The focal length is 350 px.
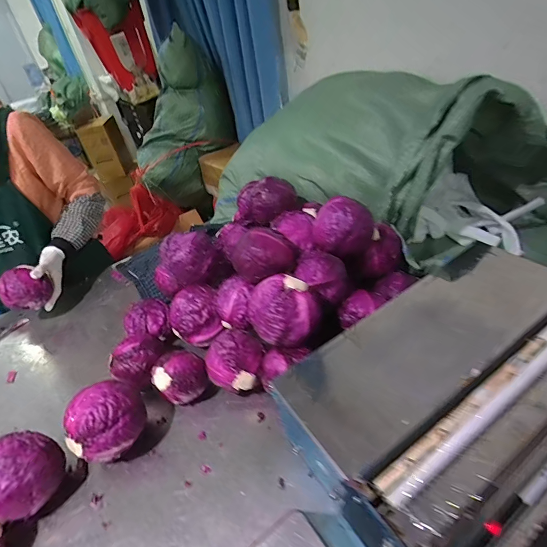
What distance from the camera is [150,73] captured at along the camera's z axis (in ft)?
7.822

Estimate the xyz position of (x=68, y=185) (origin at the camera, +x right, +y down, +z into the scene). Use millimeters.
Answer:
(-596, -256, 1013)

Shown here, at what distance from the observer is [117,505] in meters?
0.567

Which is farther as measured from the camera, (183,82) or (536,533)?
(183,82)

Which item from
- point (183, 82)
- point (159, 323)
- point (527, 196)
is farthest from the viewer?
point (183, 82)

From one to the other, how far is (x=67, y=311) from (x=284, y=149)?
76.9 cm

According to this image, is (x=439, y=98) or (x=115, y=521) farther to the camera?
(x=439, y=98)

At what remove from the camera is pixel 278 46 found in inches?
57.89

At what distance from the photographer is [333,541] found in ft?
1.576

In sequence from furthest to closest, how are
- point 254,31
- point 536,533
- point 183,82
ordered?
point 183,82 > point 254,31 > point 536,533

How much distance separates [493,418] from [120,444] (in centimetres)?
55.3

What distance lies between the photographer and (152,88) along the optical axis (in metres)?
2.303

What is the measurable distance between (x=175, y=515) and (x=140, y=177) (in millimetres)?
1492

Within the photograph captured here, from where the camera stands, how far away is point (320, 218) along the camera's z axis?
0.665 m

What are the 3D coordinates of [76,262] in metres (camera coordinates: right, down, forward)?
(-0.584, -0.032, 1.032)

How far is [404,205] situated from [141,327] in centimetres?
63.2

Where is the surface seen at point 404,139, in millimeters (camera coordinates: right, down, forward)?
(286, -292, 760)

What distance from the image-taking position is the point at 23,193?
3.086ft

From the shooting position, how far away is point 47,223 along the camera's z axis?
3.292 feet

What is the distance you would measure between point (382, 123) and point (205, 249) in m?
0.492

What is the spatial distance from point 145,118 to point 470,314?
245.2cm

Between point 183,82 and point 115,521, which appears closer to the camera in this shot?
point 115,521

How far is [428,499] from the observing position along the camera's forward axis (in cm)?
36.2
